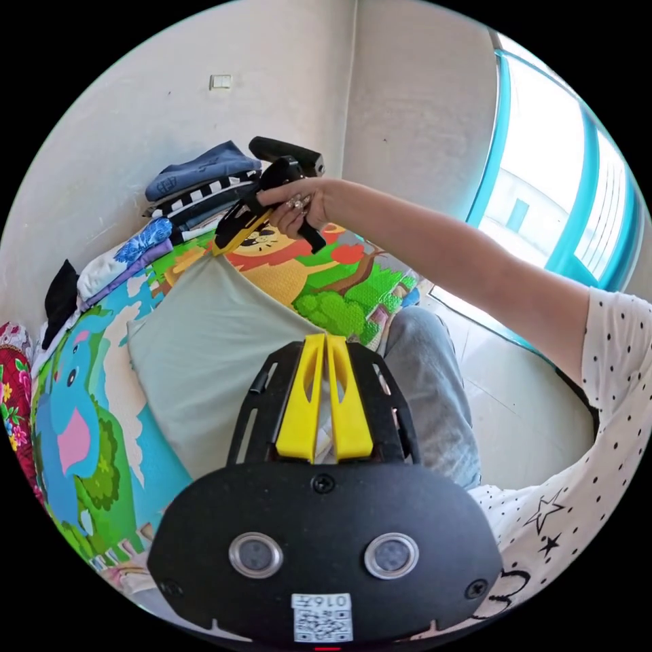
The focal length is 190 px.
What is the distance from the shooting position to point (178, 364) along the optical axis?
22.3 cm

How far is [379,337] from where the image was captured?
341mm

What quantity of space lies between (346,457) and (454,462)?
1.253ft

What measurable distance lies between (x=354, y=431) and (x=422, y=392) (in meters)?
0.291

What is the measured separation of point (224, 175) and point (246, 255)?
42.3cm

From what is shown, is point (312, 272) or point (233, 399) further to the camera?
point (312, 272)

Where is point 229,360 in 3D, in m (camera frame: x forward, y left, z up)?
(0.244, 0.136, -0.040)

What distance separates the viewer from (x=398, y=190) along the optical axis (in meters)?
1.320

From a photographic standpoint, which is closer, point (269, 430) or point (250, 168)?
point (269, 430)

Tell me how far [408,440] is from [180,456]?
9.76 inches

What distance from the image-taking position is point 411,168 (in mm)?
1132

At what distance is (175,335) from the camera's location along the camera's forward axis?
0.820 ft

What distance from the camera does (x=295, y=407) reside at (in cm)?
7.5

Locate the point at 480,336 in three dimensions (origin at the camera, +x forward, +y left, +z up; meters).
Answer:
(1.228, -1.212, -0.039)

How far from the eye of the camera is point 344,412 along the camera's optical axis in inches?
2.86

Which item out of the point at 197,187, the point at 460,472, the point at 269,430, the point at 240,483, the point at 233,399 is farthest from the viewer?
the point at 197,187

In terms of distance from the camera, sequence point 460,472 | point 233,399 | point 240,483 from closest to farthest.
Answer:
point 240,483 → point 233,399 → point 460,472

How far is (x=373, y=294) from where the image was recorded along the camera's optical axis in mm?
353

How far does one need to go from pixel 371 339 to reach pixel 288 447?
263 millimetres

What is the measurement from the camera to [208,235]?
58.2 cm

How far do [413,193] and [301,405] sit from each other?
1827 mm

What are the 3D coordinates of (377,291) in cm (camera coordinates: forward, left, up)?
(35.9, -9.6, 7.7)
